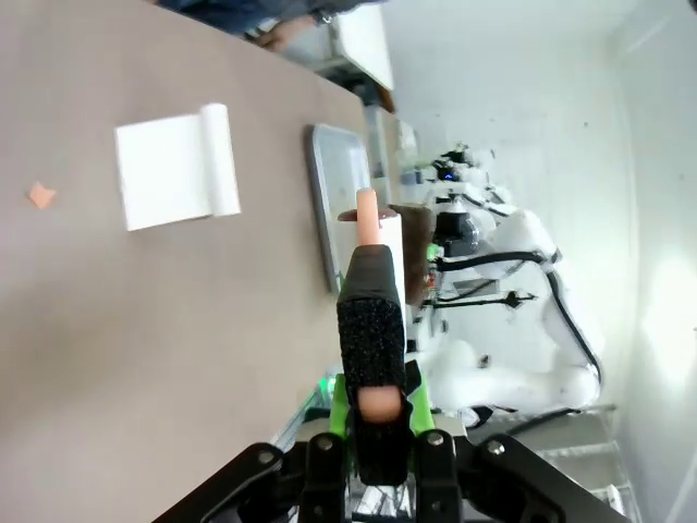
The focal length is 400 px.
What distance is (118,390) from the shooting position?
0.31m

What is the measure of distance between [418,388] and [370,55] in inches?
52.70

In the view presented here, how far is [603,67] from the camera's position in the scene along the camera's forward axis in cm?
278.6

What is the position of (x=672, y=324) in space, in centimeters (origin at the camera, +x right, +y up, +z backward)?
(246.9, -43.4, -226.2)

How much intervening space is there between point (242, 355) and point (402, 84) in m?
3.62

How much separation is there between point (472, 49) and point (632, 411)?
3799 millimetres

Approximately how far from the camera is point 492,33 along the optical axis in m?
3.09

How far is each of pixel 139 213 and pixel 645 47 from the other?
3.45m

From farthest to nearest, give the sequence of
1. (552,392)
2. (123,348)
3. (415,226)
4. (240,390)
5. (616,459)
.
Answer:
(616,459), (552,392), (415,226), (240,390), (123,348)

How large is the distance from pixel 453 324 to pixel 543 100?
231.8 cm

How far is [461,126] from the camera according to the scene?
343.9cm

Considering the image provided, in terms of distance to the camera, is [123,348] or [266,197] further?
[266,197]

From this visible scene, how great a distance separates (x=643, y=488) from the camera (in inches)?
91.80

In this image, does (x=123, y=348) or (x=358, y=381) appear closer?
(x=358, y=381)

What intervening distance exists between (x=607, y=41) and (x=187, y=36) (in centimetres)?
394.2

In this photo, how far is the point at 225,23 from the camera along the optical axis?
2.041 feet

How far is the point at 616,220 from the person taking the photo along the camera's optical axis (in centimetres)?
307.6

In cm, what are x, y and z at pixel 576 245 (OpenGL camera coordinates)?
(214.5, 20.1, -328.5)

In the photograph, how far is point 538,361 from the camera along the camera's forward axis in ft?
11.73

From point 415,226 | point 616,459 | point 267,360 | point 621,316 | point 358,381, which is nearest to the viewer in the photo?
point 358,381

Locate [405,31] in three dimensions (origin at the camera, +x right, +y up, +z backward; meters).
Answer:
(0.558, 2.287, -3.337)

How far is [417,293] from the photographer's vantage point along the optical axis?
2.162ft

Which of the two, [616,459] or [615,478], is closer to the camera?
[615,478]
